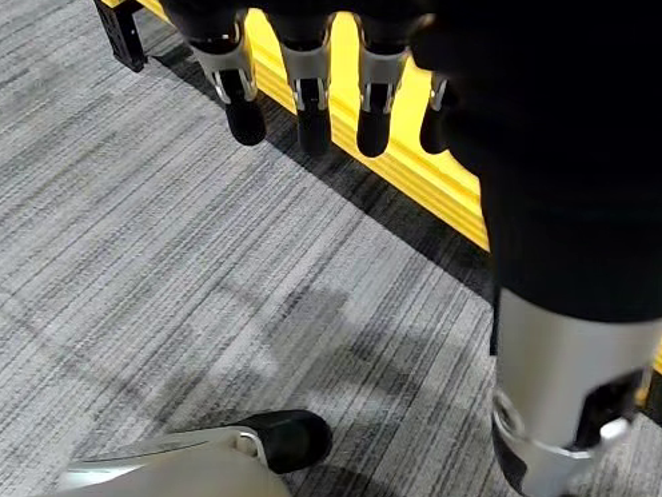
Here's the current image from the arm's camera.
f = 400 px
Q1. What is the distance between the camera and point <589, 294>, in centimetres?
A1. 6.6 cm.

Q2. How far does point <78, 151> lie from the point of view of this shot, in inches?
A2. 24.8 in.

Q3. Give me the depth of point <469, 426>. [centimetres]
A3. 51.8 cm.

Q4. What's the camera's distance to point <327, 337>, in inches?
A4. 21.7 in.

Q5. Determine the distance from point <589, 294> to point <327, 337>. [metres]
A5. 0.501 m.

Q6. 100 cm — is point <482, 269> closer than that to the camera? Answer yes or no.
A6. Yes.

